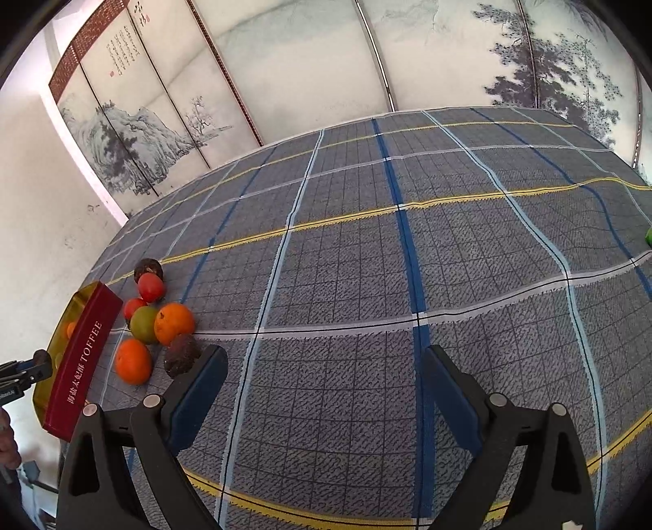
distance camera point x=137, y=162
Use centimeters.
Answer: Roughly 110.2 cm.
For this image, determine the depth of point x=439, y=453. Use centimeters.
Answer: Roughly 8.3 cm.
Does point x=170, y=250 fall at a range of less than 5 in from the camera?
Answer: No.
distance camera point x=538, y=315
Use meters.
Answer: Roughly 0.101 m.
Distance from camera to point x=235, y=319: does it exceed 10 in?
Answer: No.
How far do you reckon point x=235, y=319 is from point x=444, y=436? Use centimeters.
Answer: Roughly 15.8 cm.
